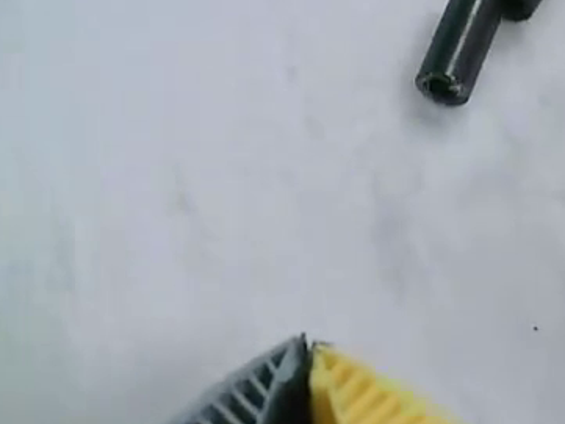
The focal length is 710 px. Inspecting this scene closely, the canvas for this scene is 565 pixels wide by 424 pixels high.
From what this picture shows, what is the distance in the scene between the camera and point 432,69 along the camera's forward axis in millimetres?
206

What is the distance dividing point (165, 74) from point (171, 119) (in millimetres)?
19

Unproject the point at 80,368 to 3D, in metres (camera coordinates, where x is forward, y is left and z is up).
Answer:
(0.222, 0.061, -0.048)

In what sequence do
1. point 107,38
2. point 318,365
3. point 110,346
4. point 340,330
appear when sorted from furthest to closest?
point 107,38 → point 110,346 → point 340,330 → point 318,365

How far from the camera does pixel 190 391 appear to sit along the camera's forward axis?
0.684ft

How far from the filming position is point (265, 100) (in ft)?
0.781

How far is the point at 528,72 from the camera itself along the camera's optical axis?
21.3 cm

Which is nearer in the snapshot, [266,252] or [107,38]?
[266,252]

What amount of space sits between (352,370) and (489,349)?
0.084 m

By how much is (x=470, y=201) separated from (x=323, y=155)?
1.93 inches

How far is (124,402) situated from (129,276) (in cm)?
3.9

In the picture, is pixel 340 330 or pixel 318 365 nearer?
pixel 318 365

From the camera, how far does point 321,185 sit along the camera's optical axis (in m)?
0.220

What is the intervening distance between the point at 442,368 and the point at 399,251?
3.6 centimetres

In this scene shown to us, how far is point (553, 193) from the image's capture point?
197mm

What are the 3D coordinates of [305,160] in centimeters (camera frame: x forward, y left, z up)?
(22.5, -0.7, 1.6)

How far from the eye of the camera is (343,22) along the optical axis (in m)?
0.240

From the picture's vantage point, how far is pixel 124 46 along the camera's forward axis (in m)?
0.265

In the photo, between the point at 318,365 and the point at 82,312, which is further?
the point at 82,312

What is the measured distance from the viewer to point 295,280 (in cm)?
21.1

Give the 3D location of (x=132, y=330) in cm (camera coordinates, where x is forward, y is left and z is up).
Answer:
(22.1, 4.6, -3.6)

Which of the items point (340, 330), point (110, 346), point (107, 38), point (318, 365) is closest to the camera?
point (318, 365)

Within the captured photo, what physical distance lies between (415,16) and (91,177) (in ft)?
0.400
